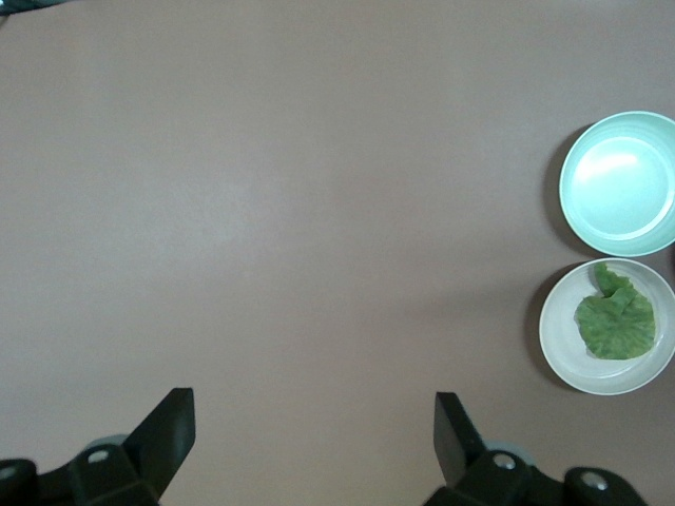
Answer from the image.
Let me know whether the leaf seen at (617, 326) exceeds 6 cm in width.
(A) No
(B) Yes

B

